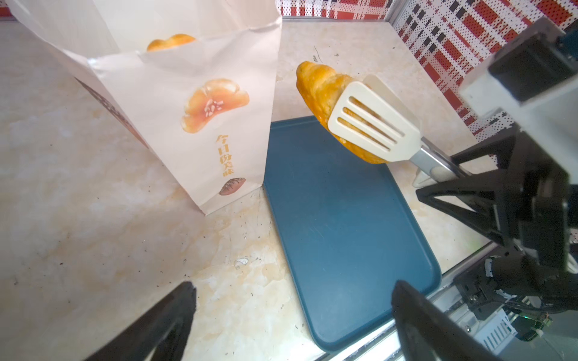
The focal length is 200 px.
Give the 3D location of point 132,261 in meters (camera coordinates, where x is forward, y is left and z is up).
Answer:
(0.284, 0.227, -0.110)

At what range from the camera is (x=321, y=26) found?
0.620m

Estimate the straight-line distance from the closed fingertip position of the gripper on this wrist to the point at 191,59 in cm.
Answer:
13.2

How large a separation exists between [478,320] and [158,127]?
548 millimetres

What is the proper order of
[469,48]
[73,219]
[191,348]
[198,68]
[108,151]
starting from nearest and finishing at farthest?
1. [198,68]
2. [191,348]
3. [73,219]
4. [108,151]
5. [469,48]

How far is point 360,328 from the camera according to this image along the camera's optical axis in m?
0.313

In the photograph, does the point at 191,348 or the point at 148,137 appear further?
the point at 191,348

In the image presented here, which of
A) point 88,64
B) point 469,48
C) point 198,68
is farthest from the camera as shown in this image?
point 469,48

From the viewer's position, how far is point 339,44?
604 millimetres

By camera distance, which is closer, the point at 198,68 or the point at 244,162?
the point at 198,68

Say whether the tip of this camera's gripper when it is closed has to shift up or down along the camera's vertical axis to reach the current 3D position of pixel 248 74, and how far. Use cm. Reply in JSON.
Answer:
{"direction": "up", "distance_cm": 12.4}

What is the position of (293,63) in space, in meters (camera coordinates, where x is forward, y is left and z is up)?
(0.526, -0.001, 0.279)

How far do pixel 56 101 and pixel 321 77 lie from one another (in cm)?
45.9

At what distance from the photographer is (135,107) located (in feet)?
0.404

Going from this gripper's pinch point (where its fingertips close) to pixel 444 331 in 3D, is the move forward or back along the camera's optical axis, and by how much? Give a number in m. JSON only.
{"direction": "back", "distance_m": 0.032}

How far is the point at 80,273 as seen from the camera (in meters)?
0.266

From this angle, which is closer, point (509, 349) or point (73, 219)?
point (73, 219)

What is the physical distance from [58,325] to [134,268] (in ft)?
0.283

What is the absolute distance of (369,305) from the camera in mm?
328

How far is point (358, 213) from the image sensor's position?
0.388 meters

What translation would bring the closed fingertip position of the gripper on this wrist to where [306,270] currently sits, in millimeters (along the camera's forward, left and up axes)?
(234, -22, -89)

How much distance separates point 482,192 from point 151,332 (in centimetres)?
22.9

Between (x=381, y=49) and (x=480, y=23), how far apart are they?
254 millimetres

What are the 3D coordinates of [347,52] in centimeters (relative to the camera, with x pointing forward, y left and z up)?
(59.6, -15.7, 34.4)

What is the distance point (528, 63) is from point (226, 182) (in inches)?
11.66

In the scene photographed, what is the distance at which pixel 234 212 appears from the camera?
1.126ft

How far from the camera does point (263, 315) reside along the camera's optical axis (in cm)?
29.4
